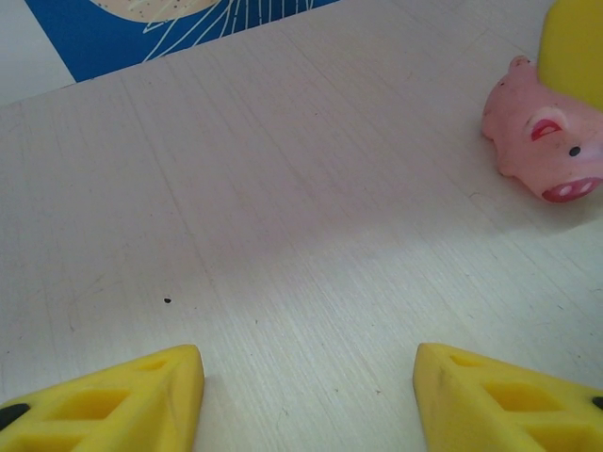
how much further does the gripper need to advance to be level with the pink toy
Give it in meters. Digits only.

0.043

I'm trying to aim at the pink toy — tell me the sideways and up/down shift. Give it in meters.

right 0.071, up 0.049

